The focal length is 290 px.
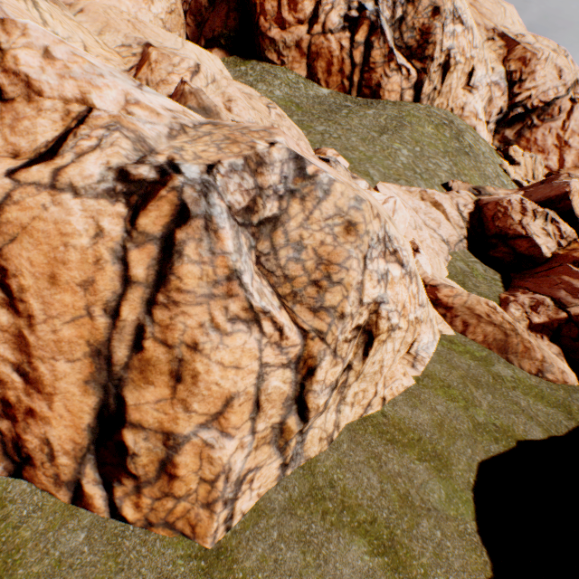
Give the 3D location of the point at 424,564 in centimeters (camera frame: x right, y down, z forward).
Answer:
(327, 665, 699)

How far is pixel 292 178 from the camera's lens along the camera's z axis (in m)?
7.62

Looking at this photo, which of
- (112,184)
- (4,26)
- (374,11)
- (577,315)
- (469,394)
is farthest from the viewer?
(374,11)

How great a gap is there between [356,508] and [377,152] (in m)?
28.0

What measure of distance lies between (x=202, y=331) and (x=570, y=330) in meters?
18.6

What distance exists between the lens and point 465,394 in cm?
1132

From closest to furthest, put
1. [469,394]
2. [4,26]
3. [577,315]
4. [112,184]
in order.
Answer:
[112,184] < [4,26] < [469,394] < [577,315]

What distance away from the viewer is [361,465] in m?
8.57

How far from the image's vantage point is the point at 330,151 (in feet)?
77.6

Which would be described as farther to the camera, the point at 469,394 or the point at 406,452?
the point at 469,394

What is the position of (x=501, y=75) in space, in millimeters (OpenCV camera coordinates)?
(35564, -35868, 48531)

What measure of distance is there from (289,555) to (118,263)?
764 centimetres

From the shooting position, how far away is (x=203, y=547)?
260 inches

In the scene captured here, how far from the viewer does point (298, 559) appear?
668 cm

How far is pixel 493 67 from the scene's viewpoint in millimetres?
48188

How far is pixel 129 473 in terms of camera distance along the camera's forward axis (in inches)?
258

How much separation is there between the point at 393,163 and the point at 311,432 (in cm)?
2565

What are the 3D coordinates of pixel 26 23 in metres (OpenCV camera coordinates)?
(-6.06, -6.14, 6.67)

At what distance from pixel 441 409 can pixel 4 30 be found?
53.7ft

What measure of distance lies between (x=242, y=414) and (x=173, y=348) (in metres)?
2.16

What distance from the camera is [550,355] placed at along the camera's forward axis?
13281 mm

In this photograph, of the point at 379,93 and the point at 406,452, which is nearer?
the point at 406,452

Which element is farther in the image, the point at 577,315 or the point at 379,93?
the point at 379,93
